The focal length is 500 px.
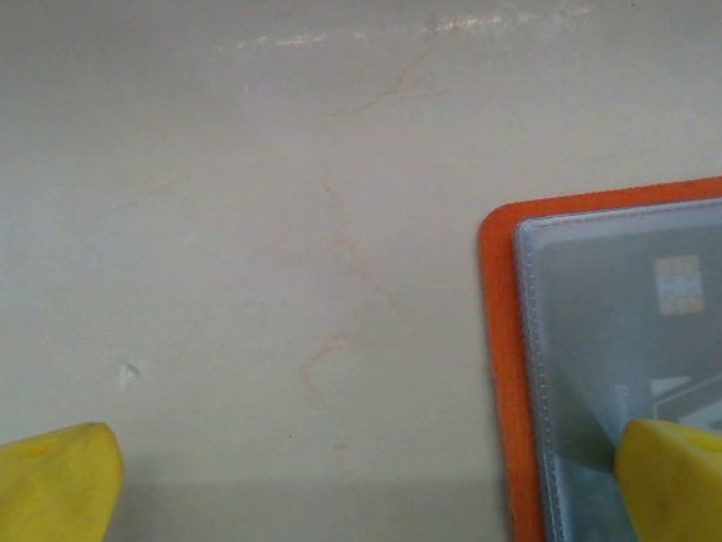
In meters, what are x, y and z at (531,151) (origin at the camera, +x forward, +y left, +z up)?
(0.105, -0.036, 0.025)

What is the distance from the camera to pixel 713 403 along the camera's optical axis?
9.7 cm

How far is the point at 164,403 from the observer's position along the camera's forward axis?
0.110 metres

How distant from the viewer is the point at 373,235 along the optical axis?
10.7 centimetres

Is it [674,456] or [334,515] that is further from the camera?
[334,515]

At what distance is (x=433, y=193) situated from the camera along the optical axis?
10.6 cm

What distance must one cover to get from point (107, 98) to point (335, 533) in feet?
0.359

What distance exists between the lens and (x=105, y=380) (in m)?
0.111

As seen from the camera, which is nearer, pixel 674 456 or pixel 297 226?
pixel 674 456

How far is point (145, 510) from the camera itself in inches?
4.32

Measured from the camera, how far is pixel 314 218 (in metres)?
0.108

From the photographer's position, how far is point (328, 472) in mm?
107

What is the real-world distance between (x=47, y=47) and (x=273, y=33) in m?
0.054

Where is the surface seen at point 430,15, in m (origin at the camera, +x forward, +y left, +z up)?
(0.107, -0.015, 0.056)

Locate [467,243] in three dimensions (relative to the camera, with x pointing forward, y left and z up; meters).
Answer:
(0.105, -0.022, 0.006)

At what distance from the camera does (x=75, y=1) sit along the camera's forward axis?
0.114 metres

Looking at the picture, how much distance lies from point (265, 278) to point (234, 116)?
3.7 centimetres

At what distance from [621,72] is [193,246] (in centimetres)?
9.9

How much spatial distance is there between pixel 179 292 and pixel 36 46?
68mm
